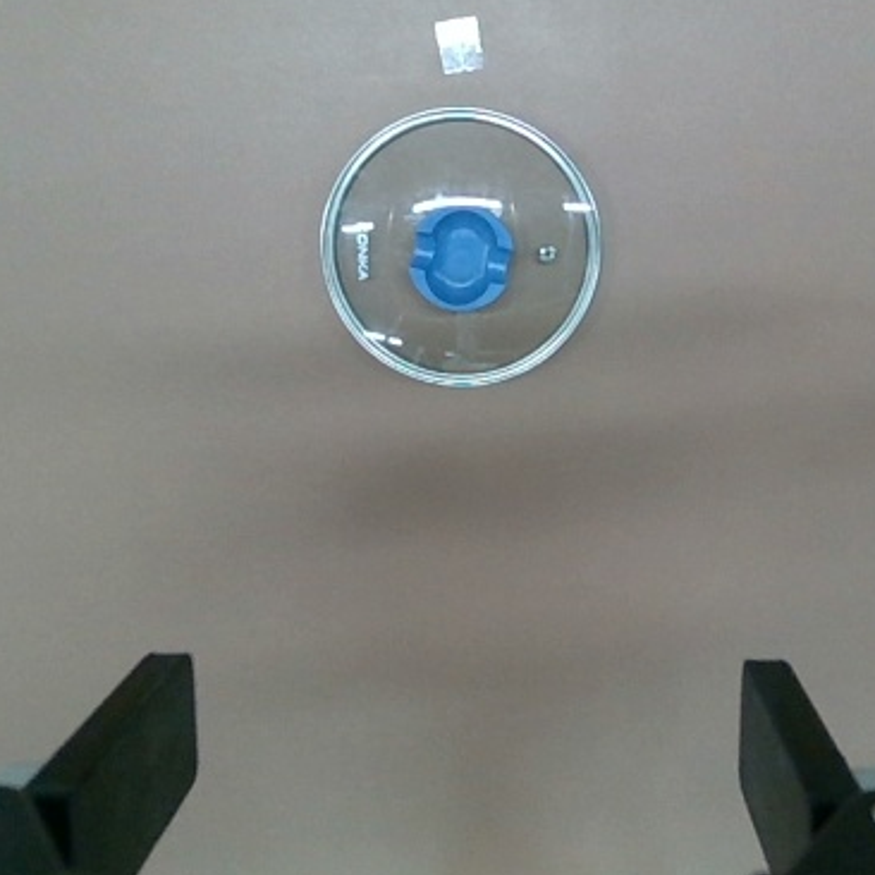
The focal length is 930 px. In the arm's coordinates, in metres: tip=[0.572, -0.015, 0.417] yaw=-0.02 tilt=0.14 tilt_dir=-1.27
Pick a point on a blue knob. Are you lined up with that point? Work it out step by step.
Blue knob: at (462, 254)
Spot straight below the gripper: (483, 292)
Error right in the picture ≈ -0.011 m
Error up in the picture ≈ 0.022 m
Picture right, in the arm's axes = (cos(yaw), sin(yaw)) = (cos(-0.02), sin(-0.02)) = (1.000, -0.020)
Picture up, in the arm's axes = (-sin(yaw), cos(yaw)) = (0.020, 1.000)
Move = error right × picture right + error up × picture up = -0.011 × (1.000, -0.020) + 0.022 × (0.020, 1.000) = (-0.011, 0.022) m
Goal = tip + move = (0.572, -0.015) + (-0.011, 0.022) = (0.561, 0.007) m
Length of the move = √((-0.011)² + 0.022²) = 0.025 m
Lined up (within 0.02 m)? 0.025 ≥ 0.02, so no
